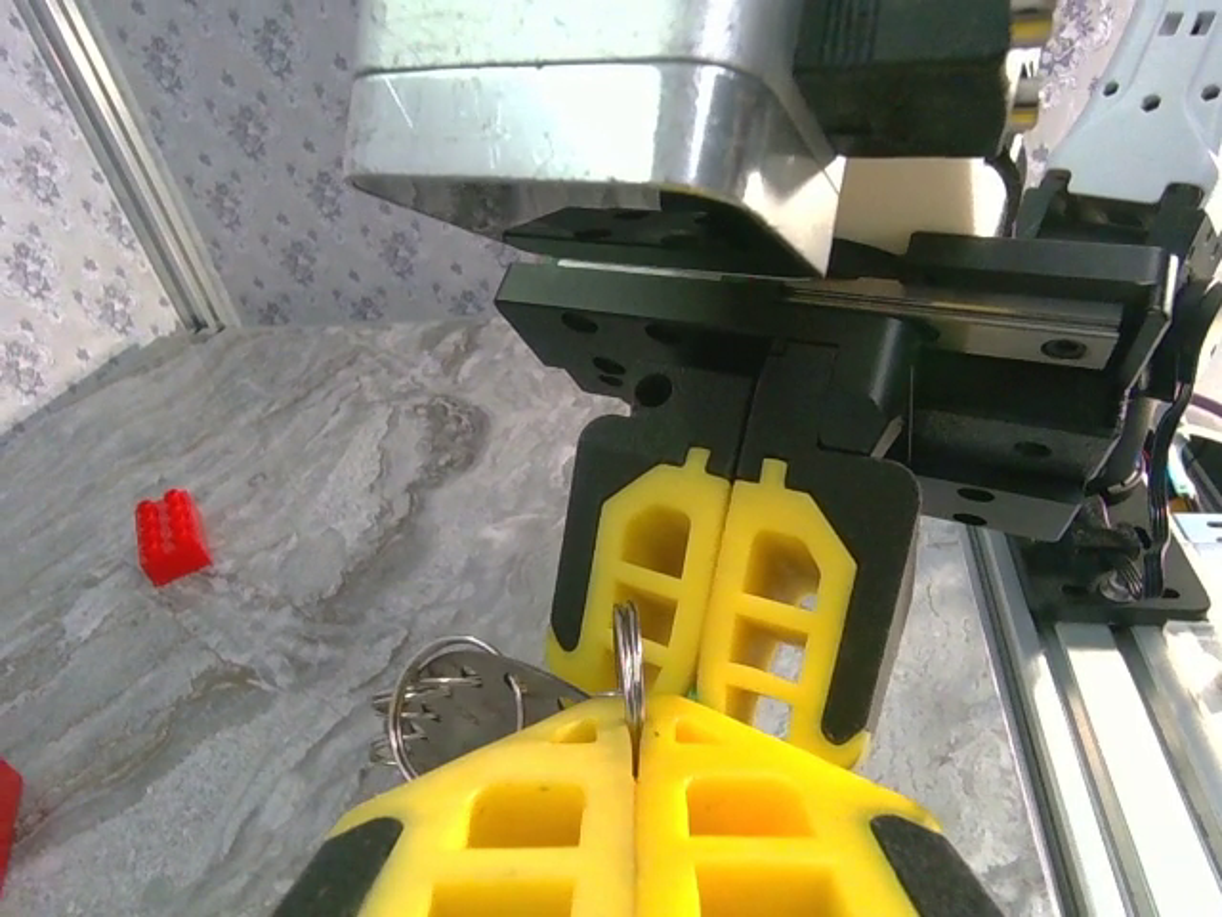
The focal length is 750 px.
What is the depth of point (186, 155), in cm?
72.9
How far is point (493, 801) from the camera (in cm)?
7.2
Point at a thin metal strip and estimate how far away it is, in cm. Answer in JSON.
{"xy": [65, 33], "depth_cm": 65.9}
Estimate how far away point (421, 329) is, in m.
0.67
